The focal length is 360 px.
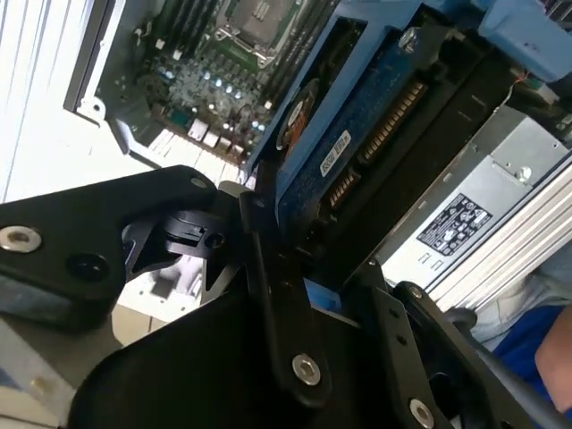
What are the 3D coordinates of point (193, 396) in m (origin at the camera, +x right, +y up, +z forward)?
(-0.016, -0.032, 0.060)

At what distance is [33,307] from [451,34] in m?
0.107

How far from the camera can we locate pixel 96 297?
0.063 metres

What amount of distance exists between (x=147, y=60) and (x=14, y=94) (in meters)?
0.190

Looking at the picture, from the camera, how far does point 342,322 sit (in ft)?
0.313

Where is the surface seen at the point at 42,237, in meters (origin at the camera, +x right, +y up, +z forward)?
(-0.047, -0.005, 0.068)

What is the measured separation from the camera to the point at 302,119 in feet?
0.519

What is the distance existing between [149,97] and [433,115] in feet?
1.359

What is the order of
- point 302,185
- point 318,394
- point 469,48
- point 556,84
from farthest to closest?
point 556,84 → point 302,185 → point 469,48 → point 318,394

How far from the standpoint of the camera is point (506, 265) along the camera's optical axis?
2.025ft

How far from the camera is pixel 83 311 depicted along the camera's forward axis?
0.063 metres

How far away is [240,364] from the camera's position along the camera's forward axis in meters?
0.070

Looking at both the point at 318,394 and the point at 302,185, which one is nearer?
the point at 318,394

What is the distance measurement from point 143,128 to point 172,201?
0.295 meters

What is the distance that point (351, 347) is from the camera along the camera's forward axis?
89mm

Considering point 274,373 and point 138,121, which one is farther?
point 138,121

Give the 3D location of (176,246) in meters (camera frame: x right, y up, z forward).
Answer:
(-0.032, -0.010, 0.106)

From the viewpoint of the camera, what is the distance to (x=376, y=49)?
0.112 metres

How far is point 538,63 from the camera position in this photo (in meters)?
0.080

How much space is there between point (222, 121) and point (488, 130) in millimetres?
301

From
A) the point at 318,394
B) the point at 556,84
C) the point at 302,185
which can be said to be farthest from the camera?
the point at 556,84

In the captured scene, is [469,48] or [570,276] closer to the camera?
[469,48]

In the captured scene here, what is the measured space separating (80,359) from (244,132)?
417 millimetres
